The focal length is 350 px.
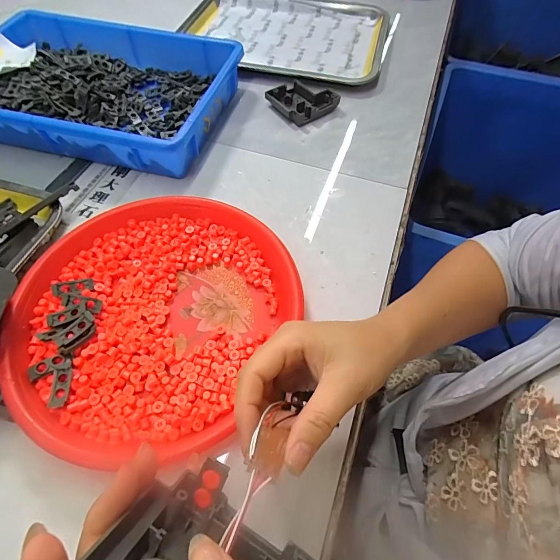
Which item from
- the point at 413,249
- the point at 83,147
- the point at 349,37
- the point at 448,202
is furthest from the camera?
the point at 448,202

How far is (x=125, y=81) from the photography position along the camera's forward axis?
1.733ft

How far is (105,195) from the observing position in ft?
1.397

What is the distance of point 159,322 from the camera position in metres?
0.323

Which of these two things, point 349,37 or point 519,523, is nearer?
point 519,523

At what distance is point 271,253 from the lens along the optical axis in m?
0.355

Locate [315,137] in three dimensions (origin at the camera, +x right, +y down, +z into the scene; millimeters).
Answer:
(49, -200, 483)

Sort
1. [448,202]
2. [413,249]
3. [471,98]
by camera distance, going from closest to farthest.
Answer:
[413,249]
[471,98]
[448,202]

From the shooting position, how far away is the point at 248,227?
0.367 meters

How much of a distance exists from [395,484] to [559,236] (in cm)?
24.2

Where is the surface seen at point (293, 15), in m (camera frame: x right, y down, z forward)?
(0.027, -0.517, 0.669)

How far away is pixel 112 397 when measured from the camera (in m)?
0.291

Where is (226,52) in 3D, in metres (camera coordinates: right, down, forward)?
(-0.079, -0.336, 0.507)

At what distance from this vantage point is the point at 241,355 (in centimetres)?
30.9

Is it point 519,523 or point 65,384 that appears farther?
point 65,384

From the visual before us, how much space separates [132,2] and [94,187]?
68.1 centimetres

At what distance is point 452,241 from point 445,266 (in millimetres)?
198

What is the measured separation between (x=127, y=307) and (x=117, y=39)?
18.51 inches

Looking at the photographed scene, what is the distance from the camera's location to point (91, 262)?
35.5 cm

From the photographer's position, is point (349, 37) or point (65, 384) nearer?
point (65, 384)

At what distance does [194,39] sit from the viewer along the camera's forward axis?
1.640 feet

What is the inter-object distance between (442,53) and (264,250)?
556mm

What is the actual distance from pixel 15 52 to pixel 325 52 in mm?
484
